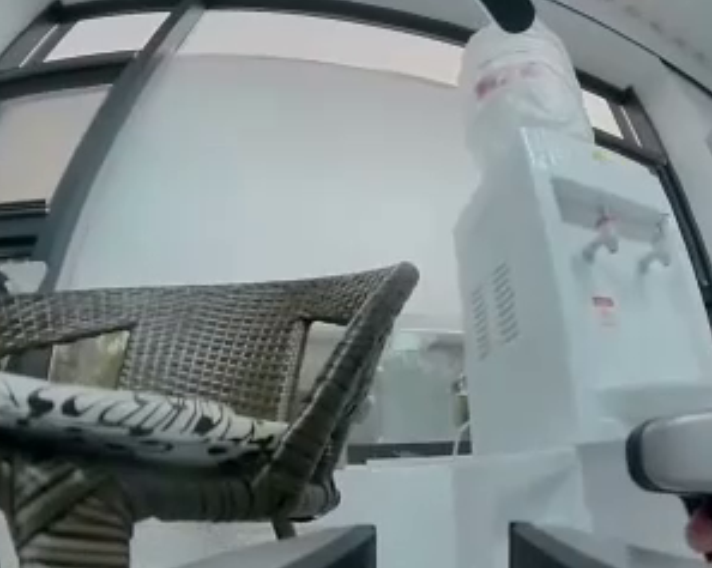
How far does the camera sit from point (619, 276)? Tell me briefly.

Looks like 0.42 m.

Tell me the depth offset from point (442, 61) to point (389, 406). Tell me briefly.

Looks like -0.82 m.

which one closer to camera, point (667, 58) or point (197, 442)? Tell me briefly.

That would be point (197, 442).

